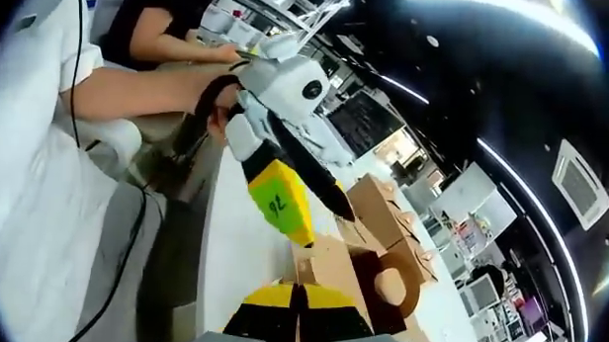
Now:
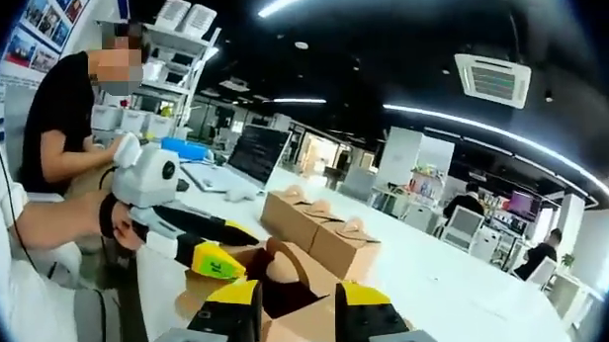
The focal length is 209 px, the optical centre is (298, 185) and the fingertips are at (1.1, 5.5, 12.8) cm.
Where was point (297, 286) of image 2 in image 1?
[392, 309]
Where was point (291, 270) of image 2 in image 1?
[398, 292]
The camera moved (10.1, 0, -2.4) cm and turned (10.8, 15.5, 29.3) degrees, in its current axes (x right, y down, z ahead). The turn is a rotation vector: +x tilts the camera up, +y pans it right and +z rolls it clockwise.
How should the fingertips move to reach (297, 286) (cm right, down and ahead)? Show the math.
In image 1: (392, 309)
Lens distortion: too large to triangulate
Depth by eye ≈ 18.0 cm
Right of the camera ≈ -0.1 cm
Down from the camera ≈ 9.5 cm
Offset = (right, down, depth) − fingertips = (-0.1, 9.5, 18.0) − (1.1, 5.5, 12.8) = (-1.2, 4.0, 5.2) cm
Between the fingers? no
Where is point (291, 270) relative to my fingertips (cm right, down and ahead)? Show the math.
In image 1: (398, 292)
Lens distortion: too large to triangulate
Depth by eye ≈ 18.8 cm
Right of the camera ≈ -0.7 cm
Down from the camera ≈ 8.1 cm
Offset = (right, down, depth) − fingertips = (-0.7, 8.1, 18.8) − (1.1, 5.5, 12.8) = (-1.8, 2.6, 6.0) cm
Between the fingers? no
